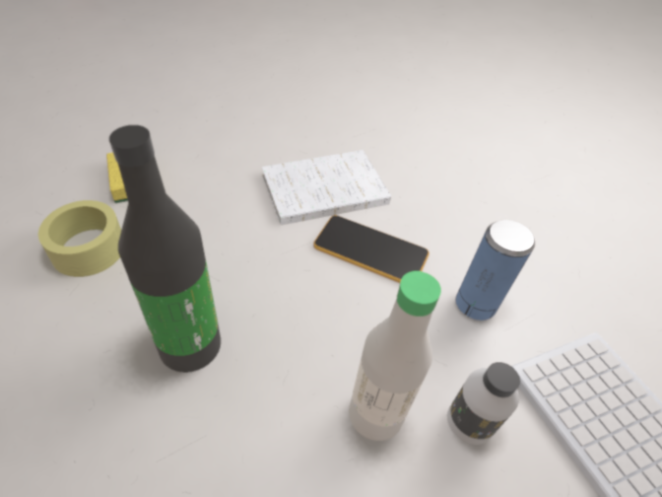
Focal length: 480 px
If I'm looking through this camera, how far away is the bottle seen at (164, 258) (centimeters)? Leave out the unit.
40.2
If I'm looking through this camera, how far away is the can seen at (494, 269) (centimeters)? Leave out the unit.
54.9
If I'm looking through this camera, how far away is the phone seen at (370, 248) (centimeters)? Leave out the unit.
68.2
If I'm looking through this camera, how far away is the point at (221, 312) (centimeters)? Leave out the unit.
60.2
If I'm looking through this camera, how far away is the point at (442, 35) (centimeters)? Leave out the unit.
117.0
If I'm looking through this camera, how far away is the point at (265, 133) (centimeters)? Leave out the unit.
86.3
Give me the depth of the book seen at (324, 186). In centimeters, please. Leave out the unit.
75.0
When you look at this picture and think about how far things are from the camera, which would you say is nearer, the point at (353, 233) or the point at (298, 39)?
point at (353, 233)
